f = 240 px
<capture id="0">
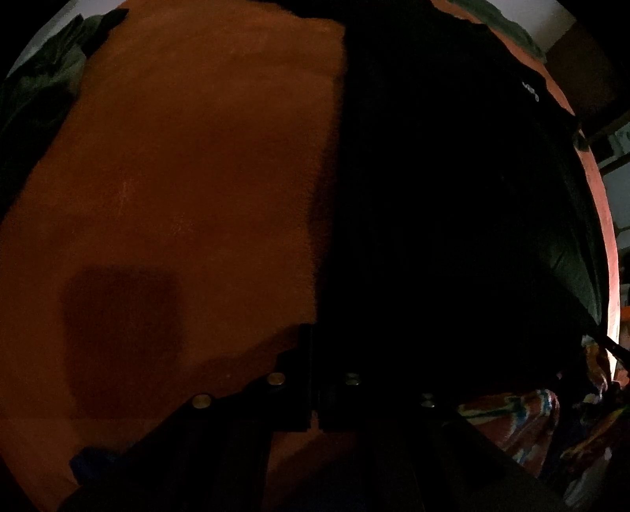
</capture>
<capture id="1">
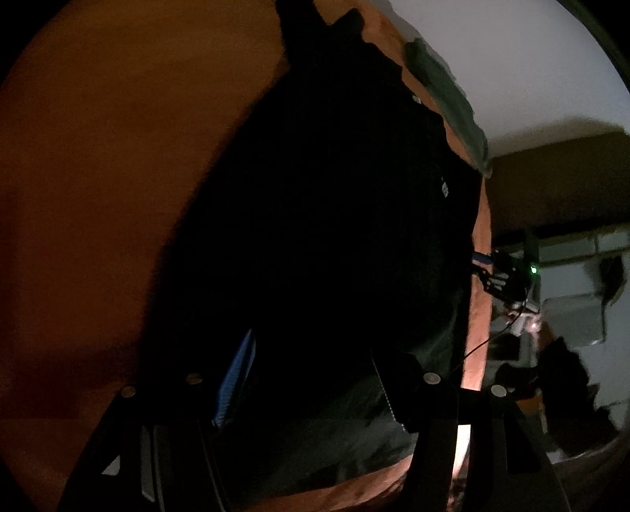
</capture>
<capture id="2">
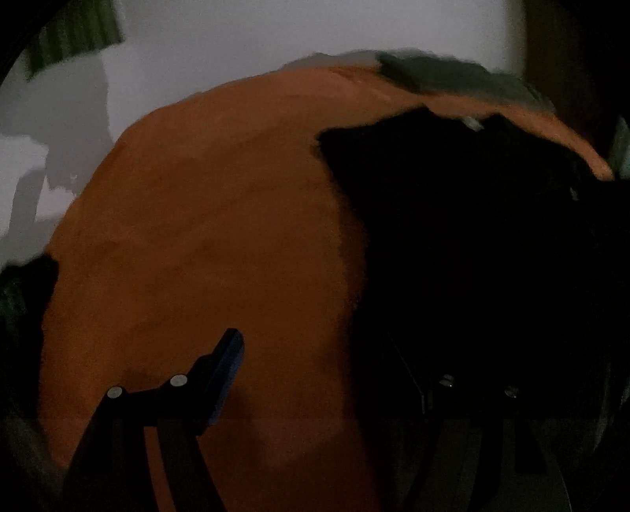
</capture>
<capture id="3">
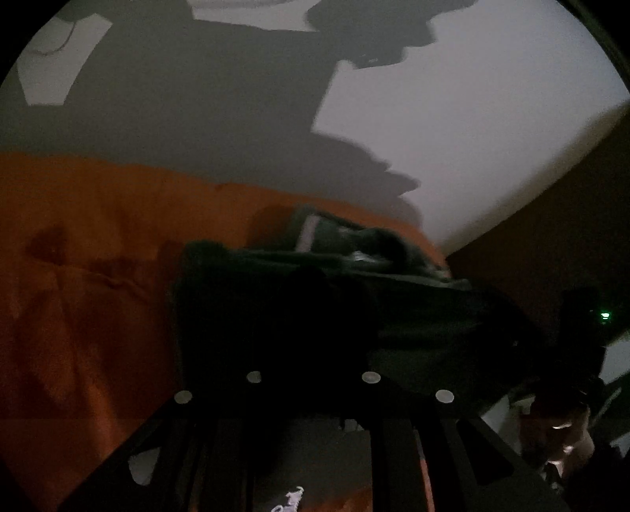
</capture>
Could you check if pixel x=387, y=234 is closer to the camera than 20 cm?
no

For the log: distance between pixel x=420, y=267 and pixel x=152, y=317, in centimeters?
42.9

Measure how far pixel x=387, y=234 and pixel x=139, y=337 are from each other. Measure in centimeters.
42.6

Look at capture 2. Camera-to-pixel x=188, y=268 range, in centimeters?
18.5

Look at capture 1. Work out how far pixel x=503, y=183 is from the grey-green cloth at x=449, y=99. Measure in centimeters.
106.7

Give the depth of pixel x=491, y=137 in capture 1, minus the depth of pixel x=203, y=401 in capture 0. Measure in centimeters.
105.2

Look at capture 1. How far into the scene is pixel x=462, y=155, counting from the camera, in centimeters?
65.7

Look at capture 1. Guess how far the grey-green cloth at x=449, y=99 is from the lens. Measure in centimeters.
60.2

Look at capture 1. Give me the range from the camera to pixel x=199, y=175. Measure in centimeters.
14.6

